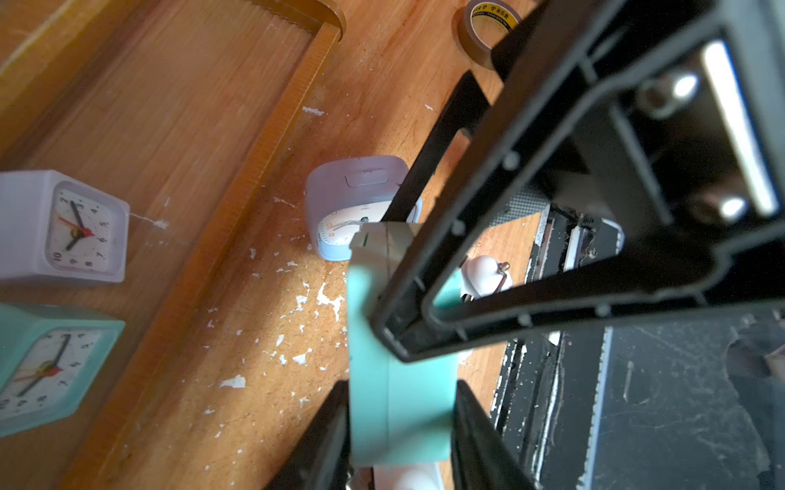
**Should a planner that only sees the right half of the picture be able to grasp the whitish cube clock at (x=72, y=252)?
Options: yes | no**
no

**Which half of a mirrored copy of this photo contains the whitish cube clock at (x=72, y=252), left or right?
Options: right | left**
right

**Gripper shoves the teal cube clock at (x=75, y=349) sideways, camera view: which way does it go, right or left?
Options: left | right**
left

